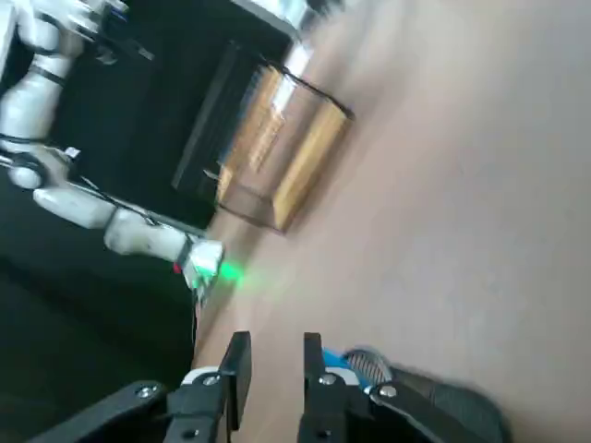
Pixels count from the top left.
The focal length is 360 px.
Input: Estimate how far from the lens the point at (467, 244) is.
Options: 140.2 centimetres | 32.0 centimetres | 67.0 centimetres | 15.3 centimetres
Output: 32.0 centimetres
Input: What's the camera's distance to the point at (239, 311)?
Options: 54.0 centimetres | 87.9 centimetres
Output: 87.9 centimetres
Input: Along the viewing direction, how far away is the point at (460, 34)?
Options: 101.2 centimetres | 48.1 centimetres
Output: 48.1 centimetres
Input: Can you tell me which is farther away, the point at (511, 17) or the point at (495, 199)?
Options: the point at (495, 199) | the point at (511, 17)
Output: the point at (511, 17)
Input: Would the point at (328, 231) be more than 30 centimetres from the camera in this shot?
Options: Yes | No
Output: Yes
Input: From the camera, how far is the point at (140, 51)?
Options: 80.6 centimetres | 42.9 centimetres | 284.3 centimetres | 151.4 centimetres
Output: 151.4 centimetres
Input: I'd like to know the distance between the point at (239, 311) and the point at (140, 51).
Options: 355.4 centimetres | 211.5 centimetres | 125.9 centimetres
Output: 125.9 centimetres
